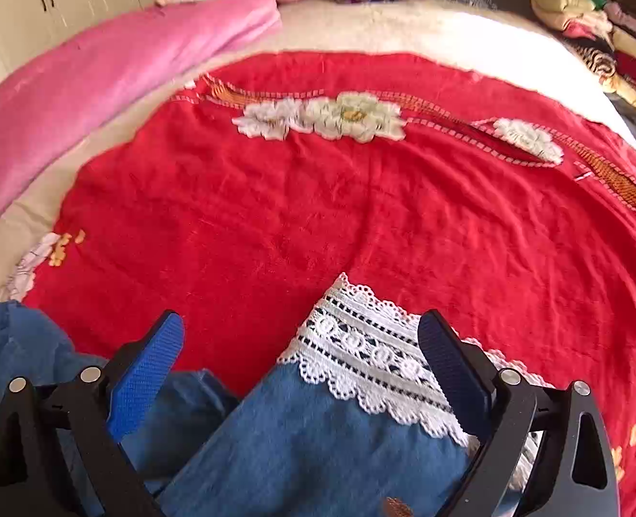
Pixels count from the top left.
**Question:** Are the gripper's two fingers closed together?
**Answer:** No, the two fingers are spread apart.

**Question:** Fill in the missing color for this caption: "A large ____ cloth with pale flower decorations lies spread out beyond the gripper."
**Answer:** Red

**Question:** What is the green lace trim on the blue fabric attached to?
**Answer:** The lace trim on the blue fabric is white, not green, and it runs along the fabric's edge.

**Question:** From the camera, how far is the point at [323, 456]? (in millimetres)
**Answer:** 123 millimeters

